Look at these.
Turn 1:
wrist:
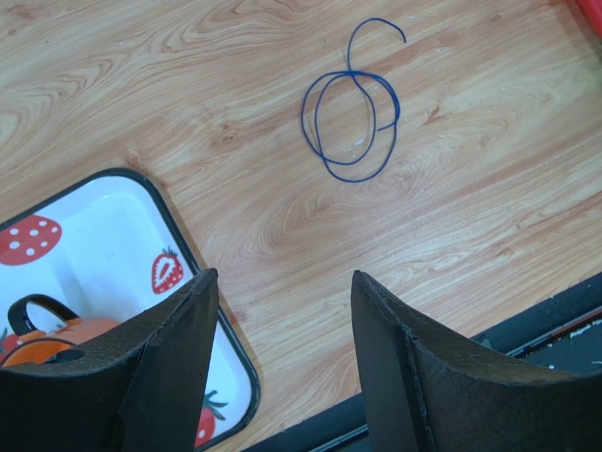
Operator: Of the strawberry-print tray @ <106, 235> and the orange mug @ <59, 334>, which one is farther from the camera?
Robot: The strawberry-print tray
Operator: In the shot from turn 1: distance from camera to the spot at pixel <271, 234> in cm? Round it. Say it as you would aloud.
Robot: Thirty-eight centimetres
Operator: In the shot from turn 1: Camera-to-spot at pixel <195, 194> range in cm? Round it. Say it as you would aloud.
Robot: Thirty-eight centimetres
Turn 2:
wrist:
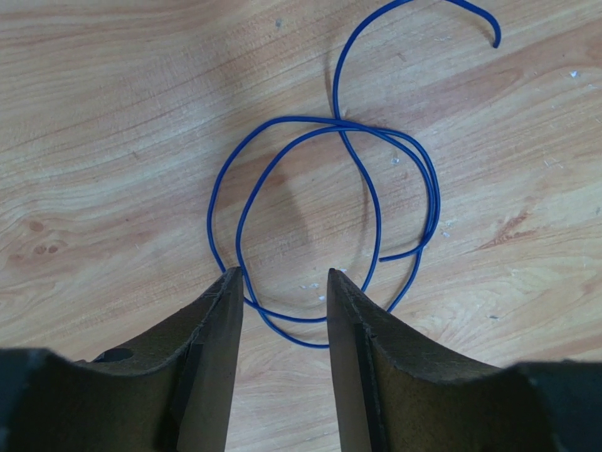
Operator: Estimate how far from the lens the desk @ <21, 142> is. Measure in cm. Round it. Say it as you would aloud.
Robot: Fifteen centimetres
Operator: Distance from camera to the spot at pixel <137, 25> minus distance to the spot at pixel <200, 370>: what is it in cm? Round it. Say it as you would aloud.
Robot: Six centimetres
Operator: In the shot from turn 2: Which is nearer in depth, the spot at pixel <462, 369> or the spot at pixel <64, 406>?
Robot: The spot at pixel <64, 406>
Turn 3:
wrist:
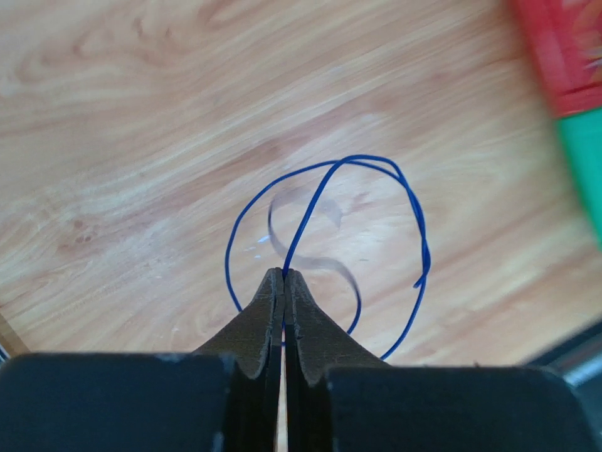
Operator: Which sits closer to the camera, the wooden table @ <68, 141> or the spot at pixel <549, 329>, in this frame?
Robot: The wooden table @ <68, 141>
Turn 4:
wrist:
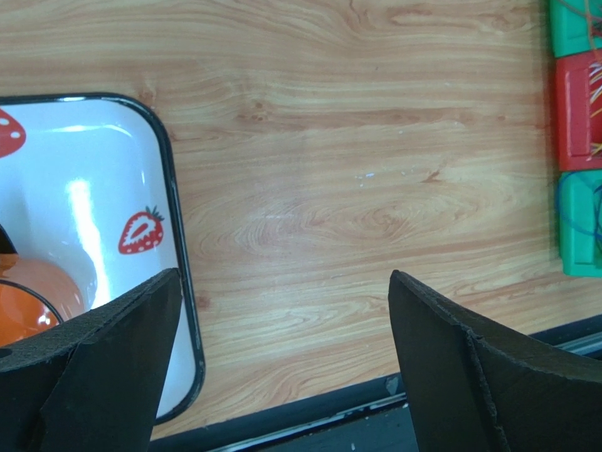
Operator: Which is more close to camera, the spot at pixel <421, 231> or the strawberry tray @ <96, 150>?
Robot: The strawberry tray @ <96, 150>
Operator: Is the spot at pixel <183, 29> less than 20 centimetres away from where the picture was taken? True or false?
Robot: False
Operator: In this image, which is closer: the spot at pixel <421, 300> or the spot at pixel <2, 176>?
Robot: The spot at pixel <421, 300>
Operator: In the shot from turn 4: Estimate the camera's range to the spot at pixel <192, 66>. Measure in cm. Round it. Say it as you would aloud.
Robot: Thirty-three centimetres
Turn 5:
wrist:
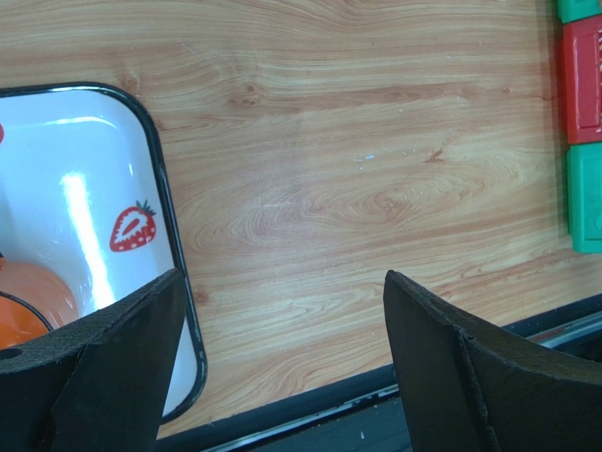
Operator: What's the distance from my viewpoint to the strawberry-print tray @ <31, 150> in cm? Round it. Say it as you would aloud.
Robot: Twenty-eight centimetres
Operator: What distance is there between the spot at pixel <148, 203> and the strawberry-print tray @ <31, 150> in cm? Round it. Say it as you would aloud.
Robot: Nine centimetres
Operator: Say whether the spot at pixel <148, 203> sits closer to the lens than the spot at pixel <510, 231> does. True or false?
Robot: True
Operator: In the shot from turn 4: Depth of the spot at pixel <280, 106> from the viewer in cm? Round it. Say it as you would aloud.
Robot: Thirty-six centimetres
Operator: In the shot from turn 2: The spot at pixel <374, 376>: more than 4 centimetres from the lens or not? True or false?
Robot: True
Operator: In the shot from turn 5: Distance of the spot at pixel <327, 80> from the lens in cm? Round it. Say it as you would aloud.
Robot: Thirty-six centimetres
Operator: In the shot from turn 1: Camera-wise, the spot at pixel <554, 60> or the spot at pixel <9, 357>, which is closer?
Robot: The spot at pixel <9, 357>
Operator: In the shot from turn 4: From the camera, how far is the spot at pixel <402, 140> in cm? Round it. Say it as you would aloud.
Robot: Forty-one centimetres
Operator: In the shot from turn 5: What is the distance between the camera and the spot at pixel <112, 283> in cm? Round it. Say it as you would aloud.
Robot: Thirty-one centimetres
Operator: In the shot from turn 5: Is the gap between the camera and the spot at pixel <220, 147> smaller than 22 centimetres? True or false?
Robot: False
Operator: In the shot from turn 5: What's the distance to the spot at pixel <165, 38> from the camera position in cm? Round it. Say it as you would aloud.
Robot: Thirty centimetres
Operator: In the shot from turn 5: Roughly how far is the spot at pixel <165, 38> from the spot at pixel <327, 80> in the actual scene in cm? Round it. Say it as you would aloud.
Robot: Fourteen centimetres
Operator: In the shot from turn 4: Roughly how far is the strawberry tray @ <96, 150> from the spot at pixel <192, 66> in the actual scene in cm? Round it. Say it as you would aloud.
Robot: Ten centimetres
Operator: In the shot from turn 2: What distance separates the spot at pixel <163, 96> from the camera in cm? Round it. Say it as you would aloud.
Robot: Fourteen centimetres
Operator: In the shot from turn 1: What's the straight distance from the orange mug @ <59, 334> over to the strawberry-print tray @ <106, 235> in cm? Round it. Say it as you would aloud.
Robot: Eleven centimetres
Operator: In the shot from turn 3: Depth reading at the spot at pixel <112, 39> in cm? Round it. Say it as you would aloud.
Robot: Twenty-five centimetres
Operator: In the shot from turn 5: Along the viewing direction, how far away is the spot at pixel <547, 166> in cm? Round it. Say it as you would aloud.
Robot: Forty-seven centimetres
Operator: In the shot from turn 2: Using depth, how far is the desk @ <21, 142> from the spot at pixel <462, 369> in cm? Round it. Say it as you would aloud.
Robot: Sixteen centimetres
